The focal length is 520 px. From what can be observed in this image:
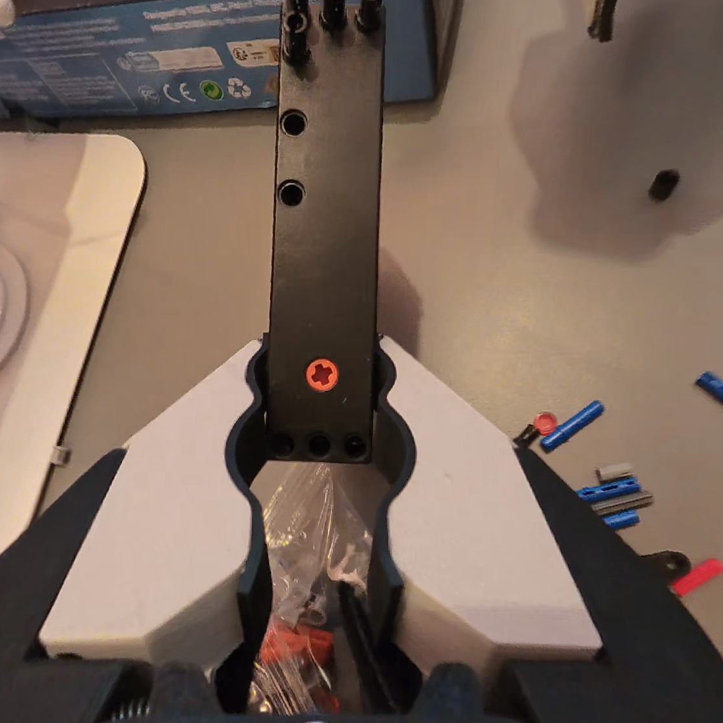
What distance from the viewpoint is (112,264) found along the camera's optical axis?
25.4 centimetres

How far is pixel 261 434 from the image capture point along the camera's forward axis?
0.106 m

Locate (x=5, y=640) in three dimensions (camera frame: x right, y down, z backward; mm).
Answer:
(-44, 34, -57)

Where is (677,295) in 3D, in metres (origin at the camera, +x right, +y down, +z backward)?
(0.109, -0.022, -0.195)

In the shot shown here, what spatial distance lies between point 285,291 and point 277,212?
0.018m

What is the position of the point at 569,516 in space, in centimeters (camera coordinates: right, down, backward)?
(3.1, 2.4, -8.1)

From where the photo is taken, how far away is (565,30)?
237mm

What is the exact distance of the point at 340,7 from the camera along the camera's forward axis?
0.395 ft

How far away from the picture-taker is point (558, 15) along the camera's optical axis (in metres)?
0.240

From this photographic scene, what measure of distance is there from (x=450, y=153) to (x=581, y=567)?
0.198 m

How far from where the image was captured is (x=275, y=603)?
0.192m

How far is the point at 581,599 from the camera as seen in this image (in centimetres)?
6.8

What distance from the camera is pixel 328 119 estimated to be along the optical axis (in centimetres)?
12.1

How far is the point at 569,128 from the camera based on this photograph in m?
0.223

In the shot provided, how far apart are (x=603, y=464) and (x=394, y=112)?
174 millimetres
